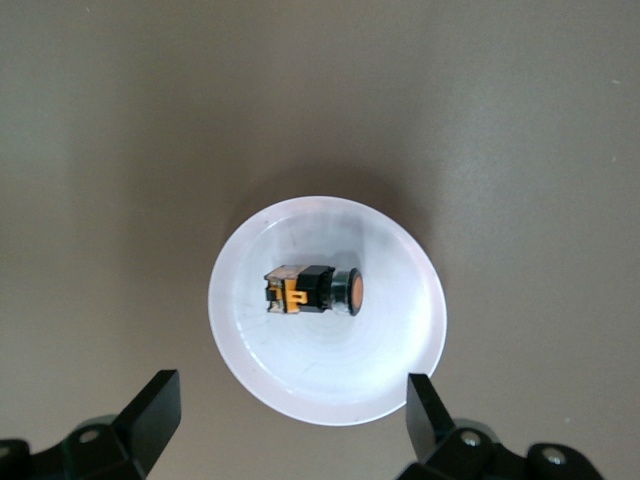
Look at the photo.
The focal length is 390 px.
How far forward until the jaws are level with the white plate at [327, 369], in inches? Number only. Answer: 6.0
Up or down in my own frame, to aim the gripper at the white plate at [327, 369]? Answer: down
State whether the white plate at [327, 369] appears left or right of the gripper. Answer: right
